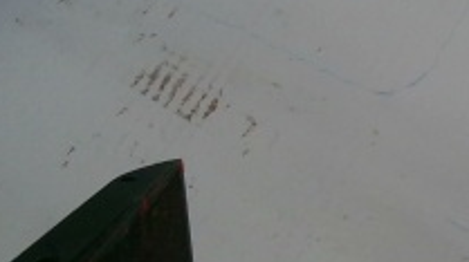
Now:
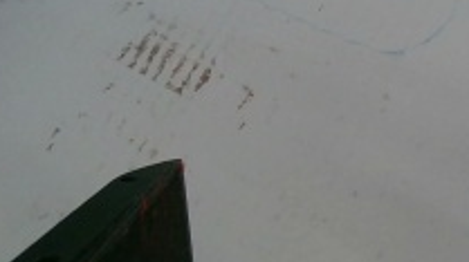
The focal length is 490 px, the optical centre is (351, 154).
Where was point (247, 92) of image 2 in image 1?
[251, 122]
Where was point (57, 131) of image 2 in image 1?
[72, 149]
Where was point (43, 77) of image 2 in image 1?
[60, 98]
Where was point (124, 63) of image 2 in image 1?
[137, 90]
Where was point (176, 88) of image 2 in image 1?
[185, 115]
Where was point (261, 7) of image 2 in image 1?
[265, 45]
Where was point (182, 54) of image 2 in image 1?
[192, 84]
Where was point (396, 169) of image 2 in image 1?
[382, 196]
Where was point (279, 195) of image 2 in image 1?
[277, 216]
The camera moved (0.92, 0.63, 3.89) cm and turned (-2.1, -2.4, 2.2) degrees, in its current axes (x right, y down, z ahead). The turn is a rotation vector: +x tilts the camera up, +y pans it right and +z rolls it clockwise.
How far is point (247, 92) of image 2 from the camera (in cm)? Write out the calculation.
In image 1: (251, 122)
Lens distortion: small
Corrected for the turn = (251, 122) rotated by (2.1, 2.4, -2.2) degrees = (270, 108)
Shift in x = 270 - 247 = 23 px
Pixels from centre = 270 - 351 = -81 px
Depth = (focal length * move right - pixels from centre * move ahead) / shift = (490 * 0.92 - (-81) * 3.89) / 23 = (450.8 - (-315.09)) / 23 = 765.89 / 23 = 33.3 cm
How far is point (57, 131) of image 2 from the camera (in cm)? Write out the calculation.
In image 1: (72, 149)
Lens distortion: small
Corrected for the turn = (72, 149) rotated by (2.1, 2.4, -2.2) degrees = (98, 141)
Shift in x = 98 - 57 = 41 px
Pixels from centre = 98 - 351 = -253 px
Depth = (focal length * move right - pixels from centre * move ahead) / shift = (490 * 0.92 - (-253) * 3.89) / 41 = (450.8 - (-984.17)) / 41 = 1434.97 / 41 = 35.0 cm
